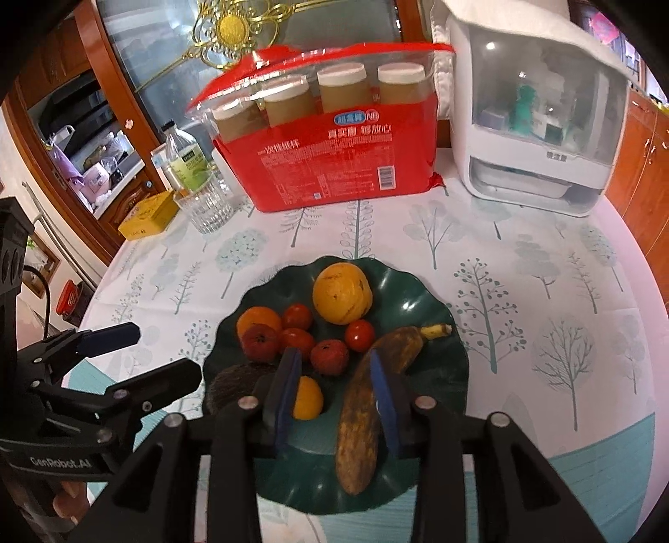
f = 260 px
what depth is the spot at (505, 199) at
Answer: 0.296 meters
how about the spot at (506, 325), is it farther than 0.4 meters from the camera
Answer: no
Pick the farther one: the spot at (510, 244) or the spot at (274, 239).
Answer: the spot at (274, 239)
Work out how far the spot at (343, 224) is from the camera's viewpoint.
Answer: 0.338 meters
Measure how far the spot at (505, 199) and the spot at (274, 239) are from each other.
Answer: 0.344 meters
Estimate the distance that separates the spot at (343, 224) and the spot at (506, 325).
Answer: 0.238 meters
